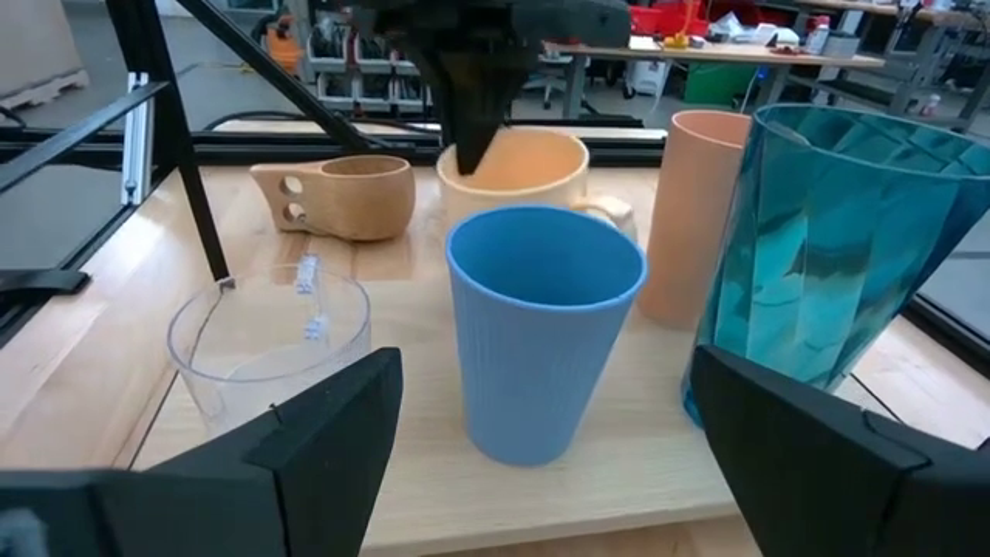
What planar nudge makes the fingers point straight at the teal tumbler near (860, 198)? Reply in plain English. -> It needs 115 mm to the right and 22 mm up.
Should the jaws be shifted right to match up with the blue cup near (548, 269)? Answer yes or no. -> Yes
Tell me the gap between the fingertips and the tan mug near (351, 201). Reply in plain English. -> 388 mm from the fingertips.
Tell me how much farther the gripper must advance to line up with the teal tumbler near (860, 198). Reply in plain English. -> Something like 75 mm.
find the forward offset of the blue cup near (548, 269) from the fingertips along the gripper's pointing direction
Reply in plain English. -> 139 mm or so.
